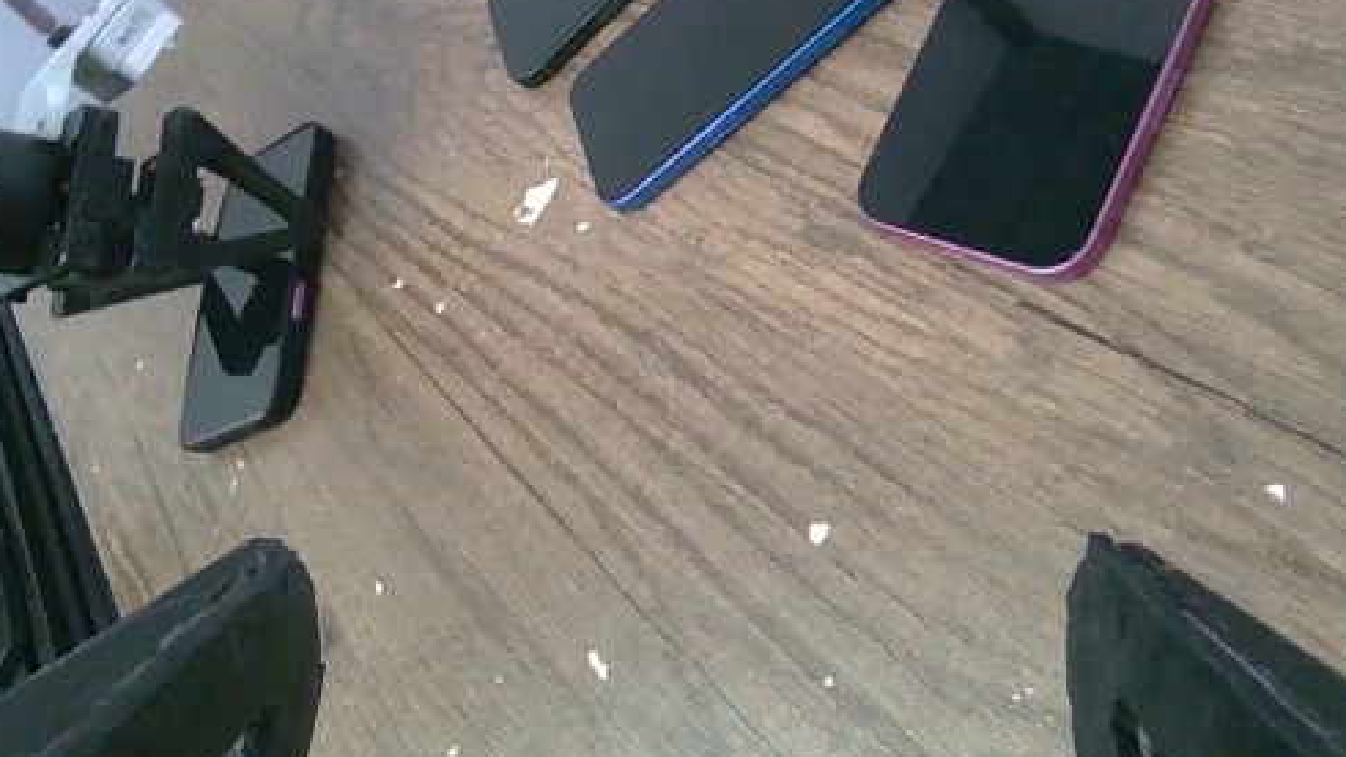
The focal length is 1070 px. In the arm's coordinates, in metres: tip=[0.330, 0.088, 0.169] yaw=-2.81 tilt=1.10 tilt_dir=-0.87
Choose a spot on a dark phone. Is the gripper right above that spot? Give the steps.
Dark phone: at (1007, 154)
Going straight down, the gripper lands at: (1172, 745)
Offset right in the picture: about -0.008 m
Offset up in the picture: about 0.136 m
Picture right, in the arm's axes = (cos(yaw), sin(yaw)) = (cos(-2.81), sin(-2.81)) = (-0.946, -0.326)
Picture up, in the arm's axes = (-sin(yaw), cos(yaw)) = (0.326, -0.946)
Move = offset right * picture right + offset up * picture up = -0.008 * (-0.946, -0.326) + 0.136 * (0.326, -0.946) = (0.052, -0.126) m
New position = tip + move = (0.330, 0.088) + (0.052, -0.126) = (0.382, -0.038) m
Length of the move = sqrt(0.052^2 + (-0.126)^2) = 0.136 m
Lined up (within 0.02 m)? 0.136 >= 0.02, so no
